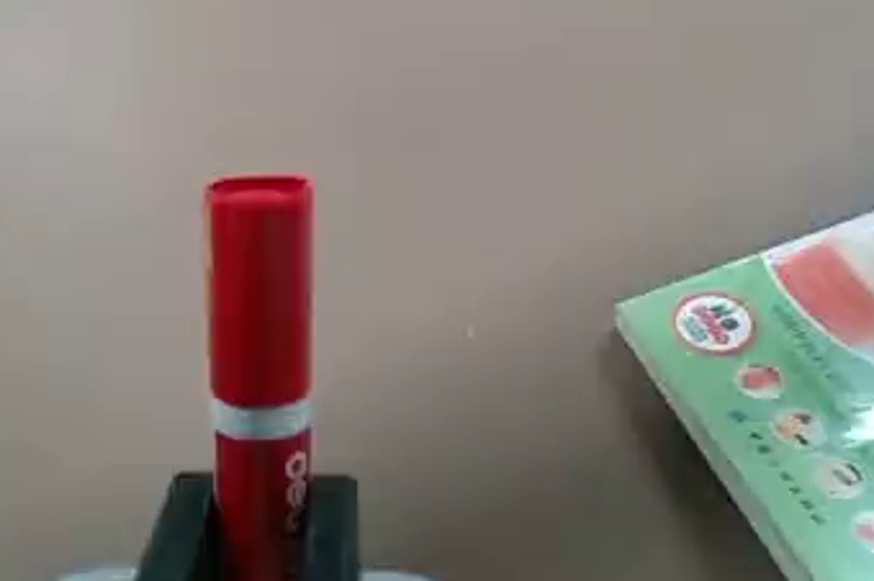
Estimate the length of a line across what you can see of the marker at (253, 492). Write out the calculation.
Physical size: about 1.3 cm
Opposite edges: (217, 492), (304, 492)
Size in the image = 304 - 217 = 87 px
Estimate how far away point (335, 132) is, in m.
0.516
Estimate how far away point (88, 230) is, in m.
0.503
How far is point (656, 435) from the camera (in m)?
0.354
